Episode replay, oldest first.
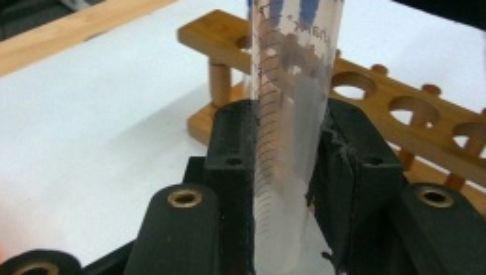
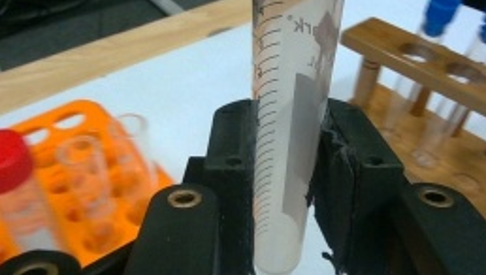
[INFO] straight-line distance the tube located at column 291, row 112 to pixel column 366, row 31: 207 millimetres
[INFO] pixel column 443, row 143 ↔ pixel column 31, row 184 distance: 234 millimetres
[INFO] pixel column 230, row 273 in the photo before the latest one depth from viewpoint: 84 millimetres
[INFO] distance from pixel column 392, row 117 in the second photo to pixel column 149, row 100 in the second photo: 191 millimetres
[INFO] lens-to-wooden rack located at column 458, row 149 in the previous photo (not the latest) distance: 166 millimetres
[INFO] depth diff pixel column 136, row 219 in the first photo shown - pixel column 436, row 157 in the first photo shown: 75 millimetres
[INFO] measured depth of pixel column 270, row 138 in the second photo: 81 millimetres
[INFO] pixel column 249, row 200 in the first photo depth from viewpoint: 78 millimetres
